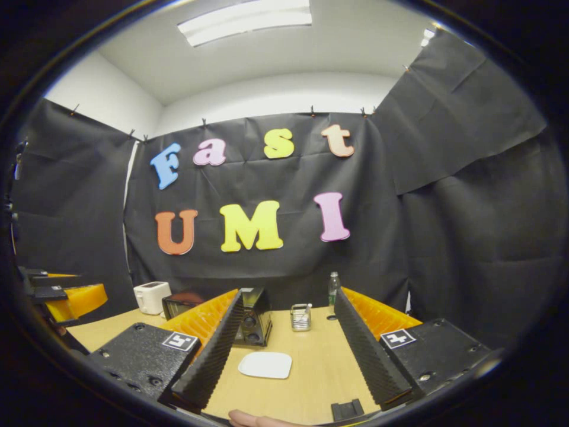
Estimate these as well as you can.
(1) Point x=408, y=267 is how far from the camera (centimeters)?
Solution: Around 89.1 centimeters.
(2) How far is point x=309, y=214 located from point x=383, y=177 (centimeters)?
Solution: Around 55.1 centimeters.
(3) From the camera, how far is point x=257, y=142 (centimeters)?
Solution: Around 123.5 centimeters.
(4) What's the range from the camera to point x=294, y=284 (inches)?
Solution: Around 38.5 inches.
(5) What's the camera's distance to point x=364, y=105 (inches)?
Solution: Around 51.3 inches.
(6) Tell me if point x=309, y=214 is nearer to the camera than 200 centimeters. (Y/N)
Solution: Y.
